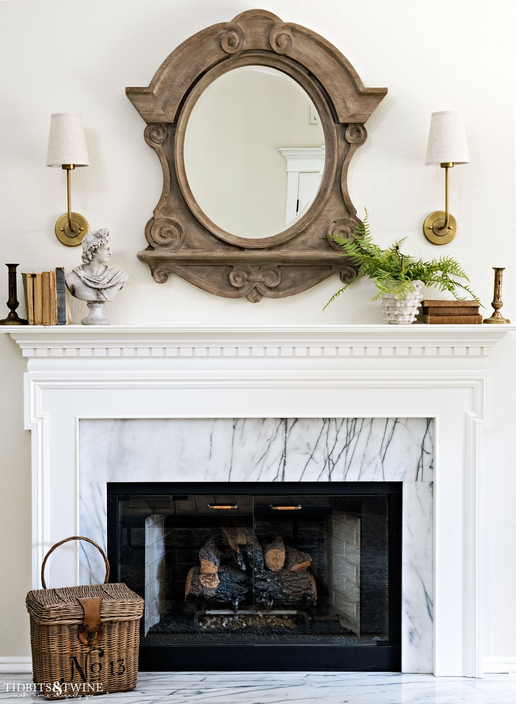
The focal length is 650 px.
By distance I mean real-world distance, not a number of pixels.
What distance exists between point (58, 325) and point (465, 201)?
1.54 metres

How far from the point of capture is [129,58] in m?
2.34

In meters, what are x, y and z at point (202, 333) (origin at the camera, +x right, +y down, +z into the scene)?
(-0.19, -0.06, 2.23)

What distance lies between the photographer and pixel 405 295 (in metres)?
2.20

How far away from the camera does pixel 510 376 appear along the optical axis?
94.0 inches

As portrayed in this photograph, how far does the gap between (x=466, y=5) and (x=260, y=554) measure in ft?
7.08

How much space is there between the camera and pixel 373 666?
2371mm

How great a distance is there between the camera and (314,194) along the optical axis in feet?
7.73

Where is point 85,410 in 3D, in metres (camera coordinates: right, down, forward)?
(-0.62, 0.21, 2.31)

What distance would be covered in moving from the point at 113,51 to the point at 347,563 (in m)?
2.08

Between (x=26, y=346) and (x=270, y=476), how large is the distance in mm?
982

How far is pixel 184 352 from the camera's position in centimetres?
227

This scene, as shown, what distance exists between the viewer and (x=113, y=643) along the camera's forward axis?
214cm

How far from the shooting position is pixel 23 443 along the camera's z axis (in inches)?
93.6

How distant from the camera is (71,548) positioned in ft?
7.57

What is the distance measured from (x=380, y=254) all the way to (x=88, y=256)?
39.8 inches

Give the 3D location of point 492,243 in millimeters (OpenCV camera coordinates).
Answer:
(870, -401, 2391)

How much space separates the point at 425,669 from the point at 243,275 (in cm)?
158
